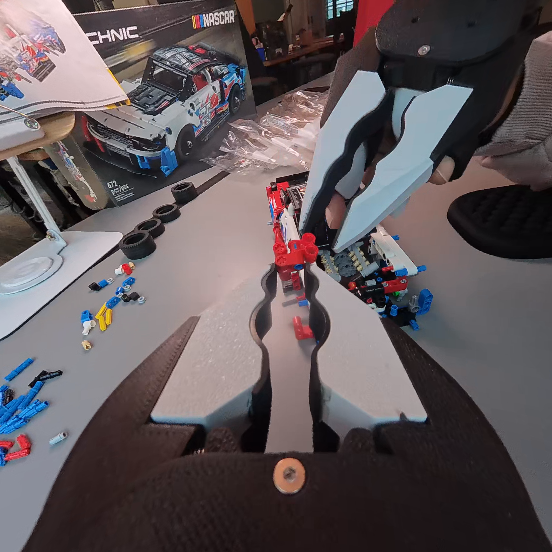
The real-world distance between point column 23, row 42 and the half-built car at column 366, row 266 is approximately 493mm.
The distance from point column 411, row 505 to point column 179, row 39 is 692mm.
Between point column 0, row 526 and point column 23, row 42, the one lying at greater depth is point column 23, row 42.
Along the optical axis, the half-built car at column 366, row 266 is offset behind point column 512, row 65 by 109mm.
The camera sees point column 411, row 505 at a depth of 43mm.
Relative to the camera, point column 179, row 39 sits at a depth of 524mm.
